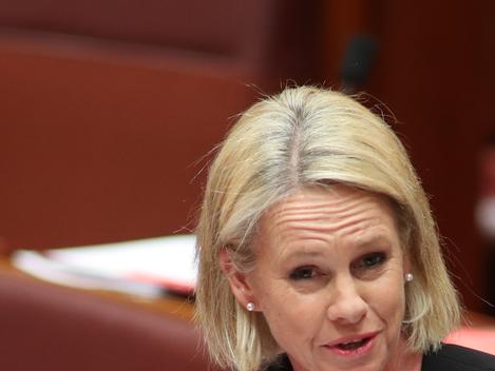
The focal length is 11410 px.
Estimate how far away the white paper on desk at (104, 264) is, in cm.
1148.9
